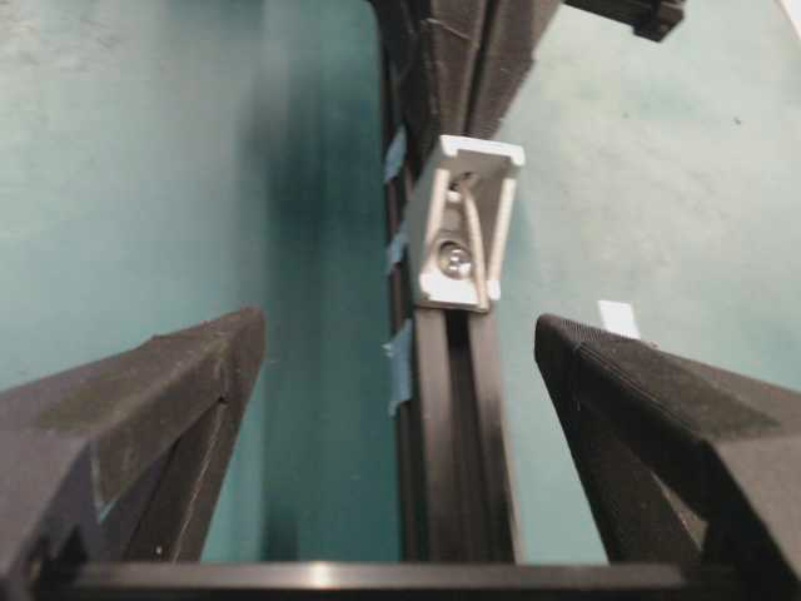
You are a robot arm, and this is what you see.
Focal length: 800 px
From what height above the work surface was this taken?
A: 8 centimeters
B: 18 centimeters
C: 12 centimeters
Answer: B: 18 centimeters
